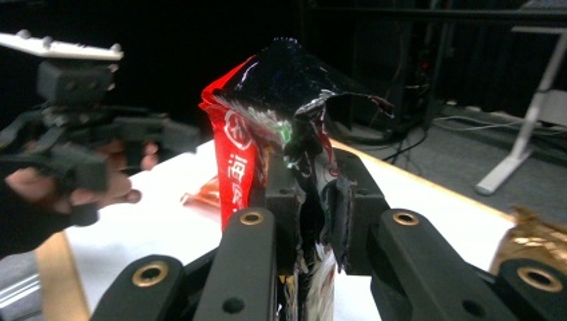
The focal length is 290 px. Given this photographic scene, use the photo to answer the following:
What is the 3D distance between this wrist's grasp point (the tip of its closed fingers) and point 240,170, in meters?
0.048

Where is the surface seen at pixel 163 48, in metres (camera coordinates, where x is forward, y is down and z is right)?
(1.145, -0.440, -0.471)

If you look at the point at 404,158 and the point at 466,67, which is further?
the point at 466,67

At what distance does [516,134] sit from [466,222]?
5.648 ft

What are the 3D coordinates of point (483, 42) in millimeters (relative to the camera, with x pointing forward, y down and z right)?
(1760, -720, 1225)

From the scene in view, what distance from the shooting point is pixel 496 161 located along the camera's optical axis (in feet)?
4.994

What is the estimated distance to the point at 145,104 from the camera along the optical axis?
3.815ft

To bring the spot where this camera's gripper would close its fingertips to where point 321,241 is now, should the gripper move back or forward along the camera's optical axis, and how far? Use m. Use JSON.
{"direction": "back", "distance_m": 0.021}

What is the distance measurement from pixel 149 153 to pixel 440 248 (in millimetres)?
268

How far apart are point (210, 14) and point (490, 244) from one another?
1256 mm

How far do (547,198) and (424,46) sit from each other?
1.079 m

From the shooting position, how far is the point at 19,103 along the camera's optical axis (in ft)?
2.973

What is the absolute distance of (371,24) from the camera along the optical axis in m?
1.351

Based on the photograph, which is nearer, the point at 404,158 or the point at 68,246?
the point at 68,246

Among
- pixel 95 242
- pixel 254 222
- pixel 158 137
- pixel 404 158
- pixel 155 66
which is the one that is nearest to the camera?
pixel 254 222

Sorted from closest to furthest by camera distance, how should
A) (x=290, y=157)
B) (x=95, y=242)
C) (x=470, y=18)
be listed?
(x=290, y=157)
(x=95, y=242)
(x=470, y=18)

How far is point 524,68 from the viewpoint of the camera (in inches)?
66.34

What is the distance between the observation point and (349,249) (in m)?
0.080

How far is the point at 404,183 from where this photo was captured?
20.01 inches

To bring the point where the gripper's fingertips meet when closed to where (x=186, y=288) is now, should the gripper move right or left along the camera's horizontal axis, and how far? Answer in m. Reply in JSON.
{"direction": "left", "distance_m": 0.029}

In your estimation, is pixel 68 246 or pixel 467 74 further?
pixel 467 74

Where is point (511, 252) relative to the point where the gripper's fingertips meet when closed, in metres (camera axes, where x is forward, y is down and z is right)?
(0.092, 0.059, 0.153)

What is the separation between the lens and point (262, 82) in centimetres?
11.0

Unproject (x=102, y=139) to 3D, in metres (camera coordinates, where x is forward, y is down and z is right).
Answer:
(0.237, -0.017, -0.148)

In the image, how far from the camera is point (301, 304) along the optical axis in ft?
0.303

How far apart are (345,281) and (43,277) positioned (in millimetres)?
442
